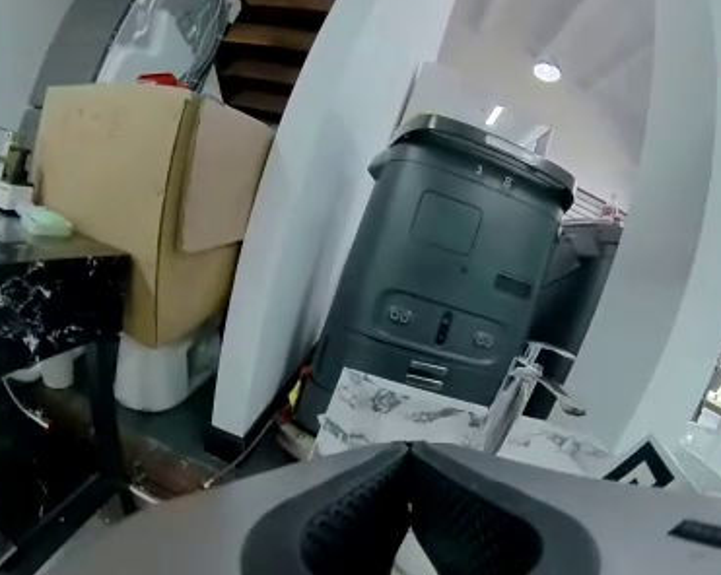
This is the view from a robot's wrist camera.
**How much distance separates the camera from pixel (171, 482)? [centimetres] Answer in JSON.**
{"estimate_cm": 60.7}

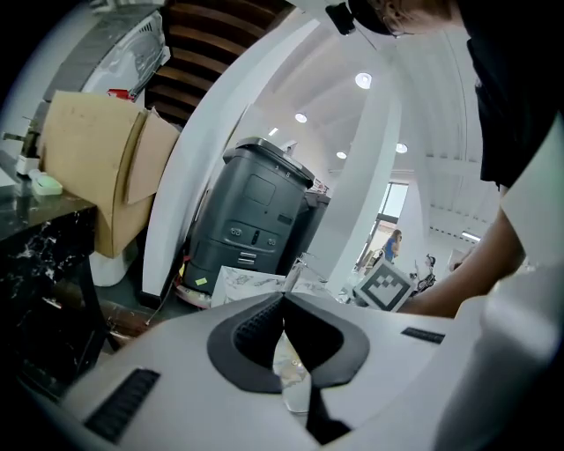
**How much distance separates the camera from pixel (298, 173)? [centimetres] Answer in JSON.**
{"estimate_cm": 74.0}

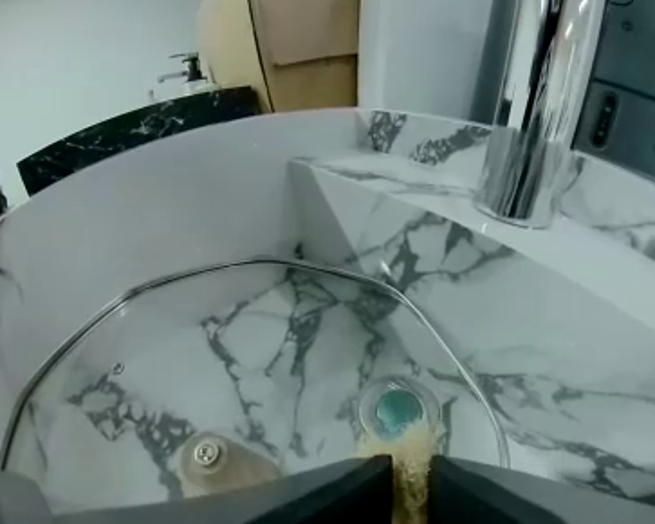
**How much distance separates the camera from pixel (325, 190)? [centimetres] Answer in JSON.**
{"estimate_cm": 22.8}

